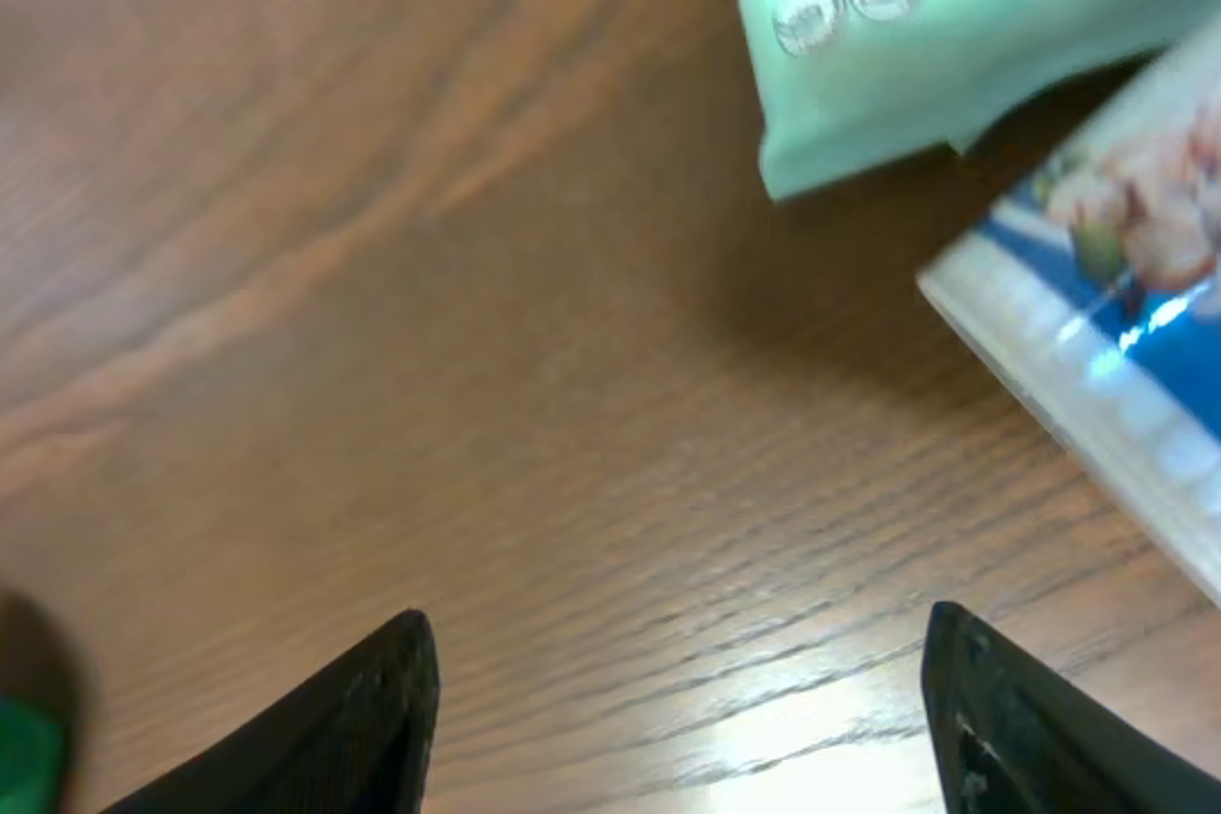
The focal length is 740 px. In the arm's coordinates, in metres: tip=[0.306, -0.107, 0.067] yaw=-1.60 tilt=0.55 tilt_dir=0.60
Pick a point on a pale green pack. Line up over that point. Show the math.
Pale green pack: pixel (887, 75)
Going straight down, the gripper lands at: (785, 556)
Offset right in the picture ≈ 0.024 m
Offset up in the picture ≈ 0.099 m
Picture right, in the arm's axes = (cos(yaw), sin(yaw)) = (cos(-1.60), sin(-1.60)) = (-0.029, -1.000)
Picture up, in the arm's axes = (-sin(yaw), cos(yaw)) = (1.000, -0.029)
Move = offset right × picture right + offset up × picture up = 0.024 × (-0.029, -1.000) + 0.099 × (1.000, -0.029) = (0.098, -0.027) m
New position = tip + move = (0.306, -0.107) + (0.098, -0.027) = (0.404, -0.134) m
Length of the move = √(0.098² + (-0.027)²) = 0.102 m
Lined up already (within 0.02 m)? 0.102 ≥ 0.02, so no
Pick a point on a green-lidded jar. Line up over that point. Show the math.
Green-lidded jar: pixel (3, 733)
Going straight down, the gripper lands at: (785, 556)
Offset right in the picture ≈ -0.266 m
Offset up in the picture ≈ -0.078 m
Picture right, in the arm's axes = (cos(yaw), sin(yaw)) = (cos(-1.60), sin(-1.60)) = (-0.029, -1.000)
Picture up, in the arm's axes = (-sin(yaw), cos(yaw)) = (1.000, -0.029)
Move = offset right × picture right + offset up × picture up = -0.266 × (-0.029, -1.000) + (-0.078) × (1.000, -0.029) = (-0.070, 0.268) m
New position = tip + move = (0.306, -0.107) + (-0.070, 0.268) = (0.236, 0.161) m
Length of the move = √((-0.070)² + 0.268²) = 0.277 m
Lined up already (within 0.02 m)? 0.277 ≥ 0.02, so no
